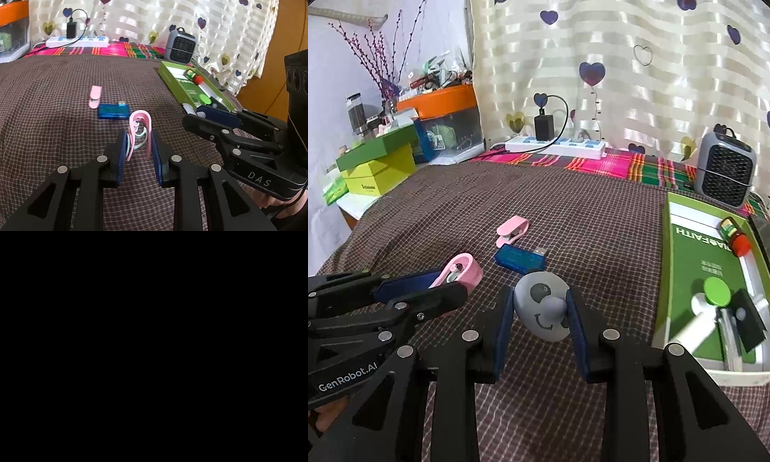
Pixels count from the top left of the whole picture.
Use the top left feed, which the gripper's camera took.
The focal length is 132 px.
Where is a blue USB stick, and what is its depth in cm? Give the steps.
Position in the image: (114, 111)
Edge pixels: (97, 110), (129, 111)
Span in the image = sqrt((129 - 97)^2 + (111 - 110)^2) = 32 px
Real span ≈ 5.3 cm
Distance from the camera = focal length * real span / span in the image = 132 * 5.3 / 32 = 21.9 cm
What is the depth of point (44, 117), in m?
0.175
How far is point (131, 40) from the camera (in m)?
0.570
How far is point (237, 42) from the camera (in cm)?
55.9
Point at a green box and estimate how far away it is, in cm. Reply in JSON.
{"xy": [171, 80], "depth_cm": 31.0}
